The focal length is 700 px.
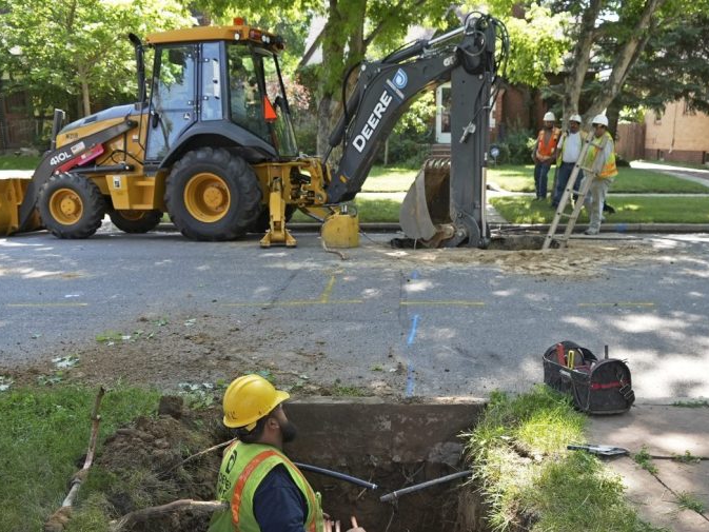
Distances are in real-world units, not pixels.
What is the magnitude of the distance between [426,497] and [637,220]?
979 cm

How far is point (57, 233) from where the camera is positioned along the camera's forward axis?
11989 millimetres

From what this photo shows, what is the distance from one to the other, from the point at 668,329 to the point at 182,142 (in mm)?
7703

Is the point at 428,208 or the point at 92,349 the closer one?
the point at 92,349

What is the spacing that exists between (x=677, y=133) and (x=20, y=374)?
3531cm

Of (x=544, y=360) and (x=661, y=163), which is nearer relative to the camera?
(x=544, y=360)

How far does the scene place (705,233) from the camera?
1211 centimetres

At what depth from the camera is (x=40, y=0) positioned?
19236 millimetres

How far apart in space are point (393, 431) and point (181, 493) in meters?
1.32

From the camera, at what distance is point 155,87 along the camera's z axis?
11.4 m

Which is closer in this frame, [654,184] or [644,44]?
[644,44]

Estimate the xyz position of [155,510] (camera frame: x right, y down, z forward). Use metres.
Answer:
(-0.88, 1.08, 3.10)

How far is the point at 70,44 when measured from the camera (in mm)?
19115

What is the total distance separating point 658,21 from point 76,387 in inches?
546

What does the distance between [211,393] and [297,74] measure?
25.5 m

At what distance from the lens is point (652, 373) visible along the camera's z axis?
5.29 m

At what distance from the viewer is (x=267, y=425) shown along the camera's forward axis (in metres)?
2.91

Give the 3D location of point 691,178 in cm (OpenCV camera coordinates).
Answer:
(1057, -274, 2212)

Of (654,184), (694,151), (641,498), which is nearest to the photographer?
(641,498)

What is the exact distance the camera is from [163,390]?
4.89 m

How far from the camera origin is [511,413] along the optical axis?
162 inches

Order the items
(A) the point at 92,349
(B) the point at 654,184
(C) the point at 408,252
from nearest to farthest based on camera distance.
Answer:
(A) the point at 92,349, (C) the point at 408,252, (B) the point at 654,184

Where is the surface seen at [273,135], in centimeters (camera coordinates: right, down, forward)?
(-131, -211, 1135)
